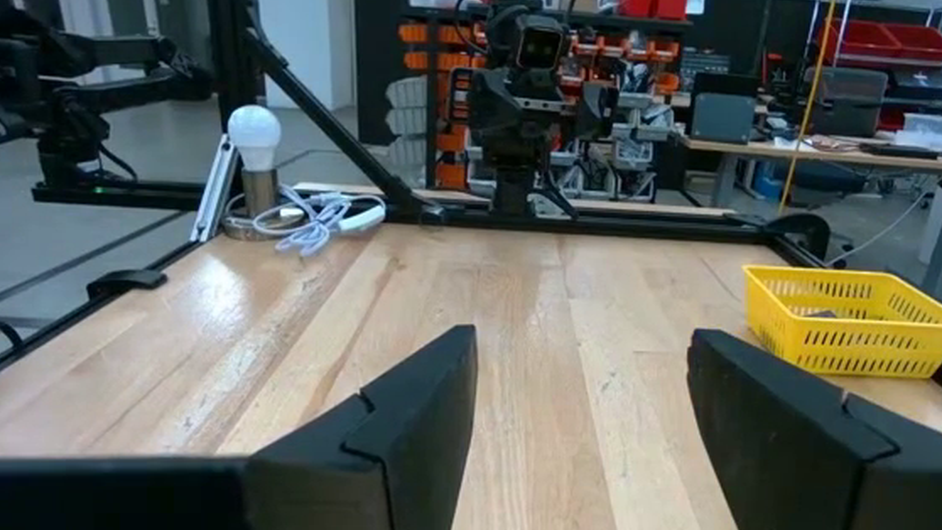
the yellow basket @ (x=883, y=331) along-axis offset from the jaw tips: 280 millimetres
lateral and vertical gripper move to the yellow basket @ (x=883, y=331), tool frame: 269 millimetres right; 151 millimetres down
